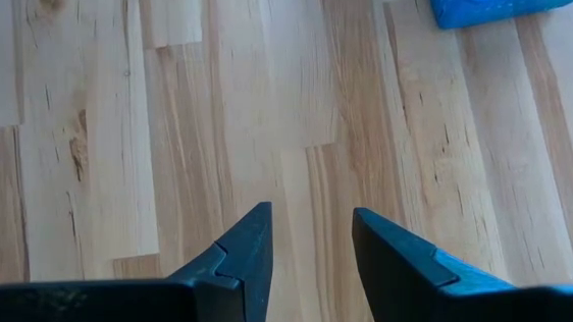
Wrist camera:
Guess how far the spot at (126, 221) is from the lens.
Close to 22.3 cm.
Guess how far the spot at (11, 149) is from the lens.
Close to 23.2 cm.
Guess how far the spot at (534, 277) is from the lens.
Close to 20.8 cm.
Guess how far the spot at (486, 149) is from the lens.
Close to 22.1 cm.
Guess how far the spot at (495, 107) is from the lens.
Close to 22.5 cm.
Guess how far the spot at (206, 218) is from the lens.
Close to 22.1 cm.
